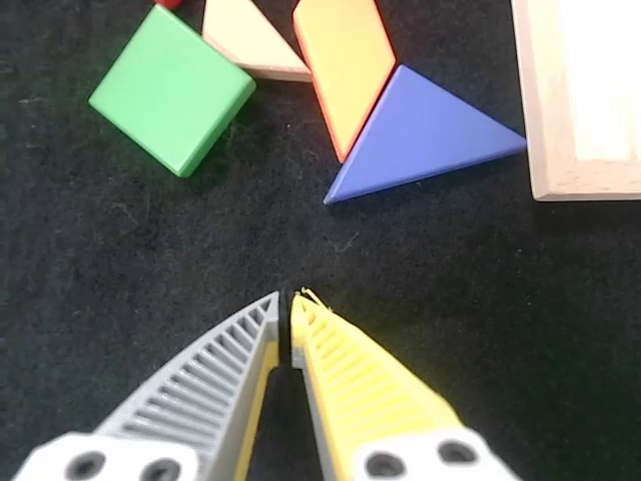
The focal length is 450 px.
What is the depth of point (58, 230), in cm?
13.5
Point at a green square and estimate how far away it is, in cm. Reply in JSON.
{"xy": [172, 87], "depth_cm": 12.8}
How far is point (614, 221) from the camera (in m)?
0.141
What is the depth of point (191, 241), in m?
0.136
